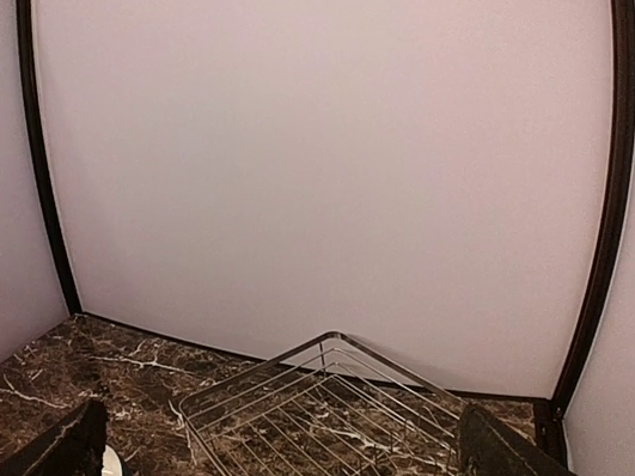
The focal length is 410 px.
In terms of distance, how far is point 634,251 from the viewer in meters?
0.458

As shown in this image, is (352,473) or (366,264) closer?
(352,473)

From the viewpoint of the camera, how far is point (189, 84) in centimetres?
67.4

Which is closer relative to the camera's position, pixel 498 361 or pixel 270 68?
pixel 270 68

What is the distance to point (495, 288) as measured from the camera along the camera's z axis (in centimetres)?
63.1

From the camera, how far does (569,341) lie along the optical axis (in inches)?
24.35

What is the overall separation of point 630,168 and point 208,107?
2.268ft

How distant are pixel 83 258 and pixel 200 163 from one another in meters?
0.483

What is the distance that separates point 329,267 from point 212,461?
0.375 meters

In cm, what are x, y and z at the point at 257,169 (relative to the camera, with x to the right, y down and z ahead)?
(-10.2, -11.8, 69.3)

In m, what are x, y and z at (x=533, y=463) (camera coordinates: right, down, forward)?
(0.044, 0.045, 0.066)

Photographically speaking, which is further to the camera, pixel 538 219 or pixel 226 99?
pixel 226 99

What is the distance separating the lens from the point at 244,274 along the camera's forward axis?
2.547 ft

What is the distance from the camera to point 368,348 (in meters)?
0.744

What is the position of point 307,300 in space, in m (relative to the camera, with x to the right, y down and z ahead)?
(-0.017, 0.116, 0.752)

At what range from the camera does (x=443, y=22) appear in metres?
0.517

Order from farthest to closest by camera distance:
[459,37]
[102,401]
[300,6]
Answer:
[102,401] > [300,6] > [459,37]

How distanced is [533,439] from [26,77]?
1306 mm

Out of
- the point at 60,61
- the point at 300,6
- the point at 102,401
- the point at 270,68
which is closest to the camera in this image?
the point at 300,6

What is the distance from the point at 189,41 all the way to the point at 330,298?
1.727 feet

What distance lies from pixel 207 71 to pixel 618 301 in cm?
76.7

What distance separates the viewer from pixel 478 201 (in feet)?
1.951

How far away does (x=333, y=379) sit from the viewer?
2.459 ft
